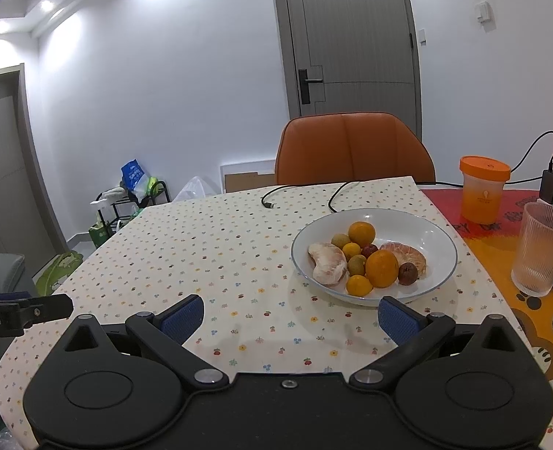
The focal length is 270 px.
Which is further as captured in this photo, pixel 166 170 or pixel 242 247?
pixel 166 170

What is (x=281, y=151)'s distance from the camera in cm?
70.5

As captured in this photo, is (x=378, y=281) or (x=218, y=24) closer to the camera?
(x=378, y=281)

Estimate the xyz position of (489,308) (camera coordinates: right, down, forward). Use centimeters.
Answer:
(23.8, 9.2, 22.8)

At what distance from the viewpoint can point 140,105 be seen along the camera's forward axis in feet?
5.691

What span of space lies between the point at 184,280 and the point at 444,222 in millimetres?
429

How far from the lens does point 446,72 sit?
3.536 ft

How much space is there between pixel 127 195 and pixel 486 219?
7.201 ft

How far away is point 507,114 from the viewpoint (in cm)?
68.3

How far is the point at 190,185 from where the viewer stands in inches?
70.48

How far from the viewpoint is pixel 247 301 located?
313mm

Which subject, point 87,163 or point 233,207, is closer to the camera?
point 233,207

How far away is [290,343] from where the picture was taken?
25.3 centimetres

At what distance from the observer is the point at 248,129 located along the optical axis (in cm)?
176.5

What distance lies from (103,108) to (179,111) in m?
0.741

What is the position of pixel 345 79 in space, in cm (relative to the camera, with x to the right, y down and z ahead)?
(42.8, -93.1, 153.1)

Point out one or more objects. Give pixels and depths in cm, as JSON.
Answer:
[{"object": "dotted worktop", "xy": [223, 254], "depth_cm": 42.4}]

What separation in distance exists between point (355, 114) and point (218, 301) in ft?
2.314
